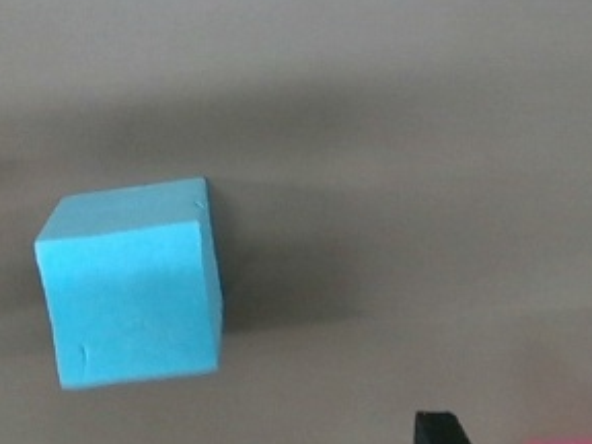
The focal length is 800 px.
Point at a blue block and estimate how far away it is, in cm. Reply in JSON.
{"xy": [132, 280], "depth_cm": 28.8}
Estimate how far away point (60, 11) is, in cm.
32.7
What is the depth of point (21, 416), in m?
0.37
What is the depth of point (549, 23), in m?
0.33
